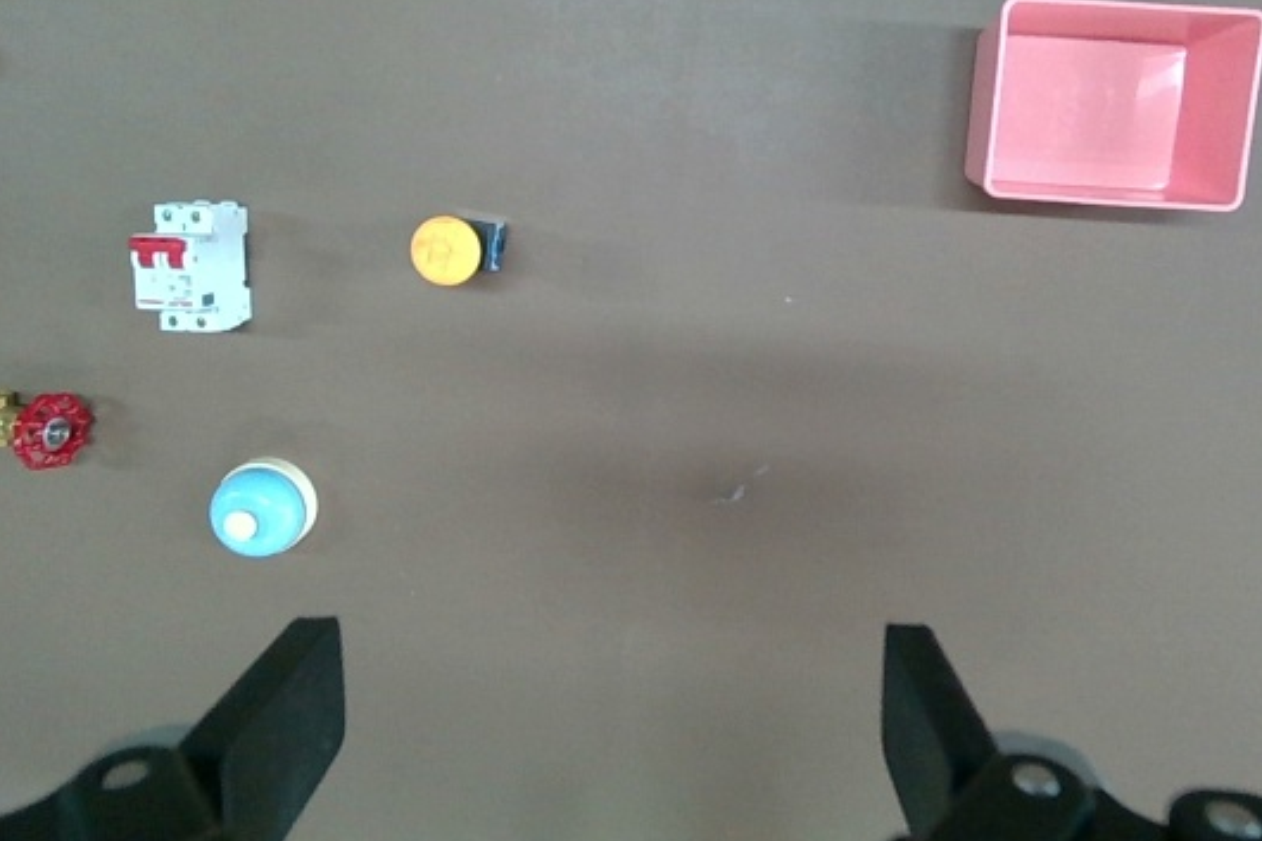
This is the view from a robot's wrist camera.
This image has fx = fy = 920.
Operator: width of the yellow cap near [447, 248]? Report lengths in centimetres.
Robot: 3.9 cm
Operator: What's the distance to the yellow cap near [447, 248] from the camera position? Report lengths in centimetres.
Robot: 51.5 cm
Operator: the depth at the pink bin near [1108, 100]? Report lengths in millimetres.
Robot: 568 mm
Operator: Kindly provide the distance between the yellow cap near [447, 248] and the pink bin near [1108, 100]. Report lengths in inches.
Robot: 16.2 in
